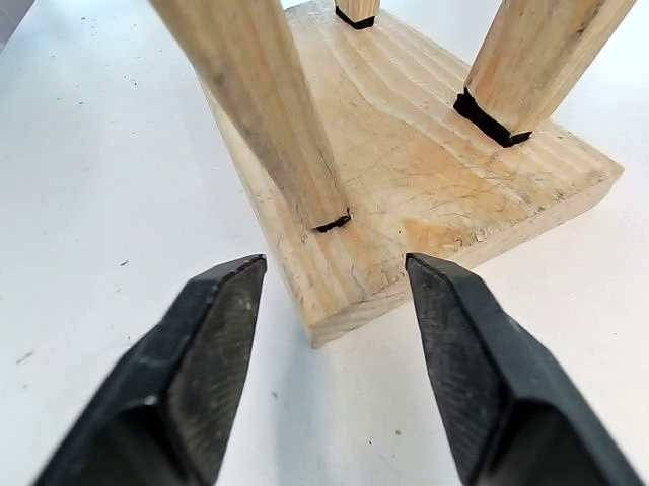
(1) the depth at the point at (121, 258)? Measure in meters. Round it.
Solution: ~0.16 m
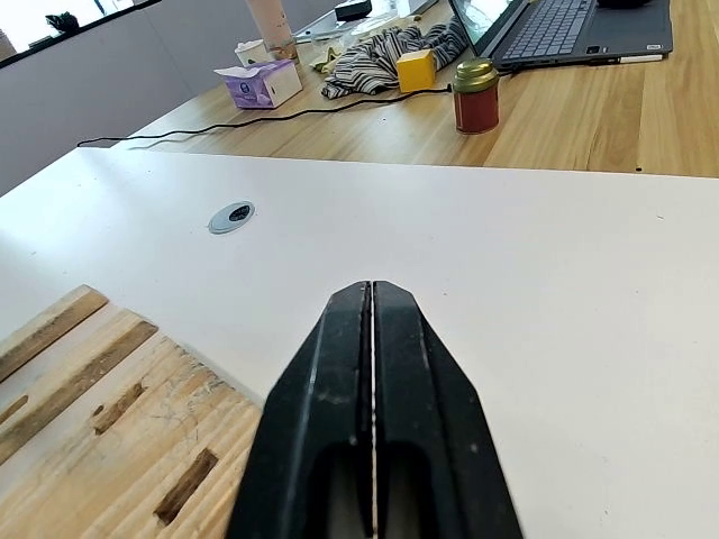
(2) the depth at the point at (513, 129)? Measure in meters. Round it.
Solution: ~0.41 m
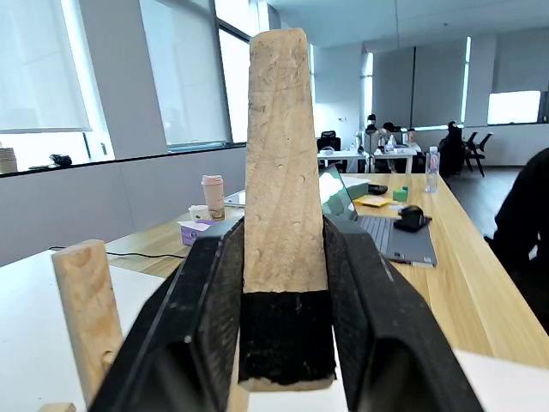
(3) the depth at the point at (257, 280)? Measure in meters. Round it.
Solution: ~0.08 m
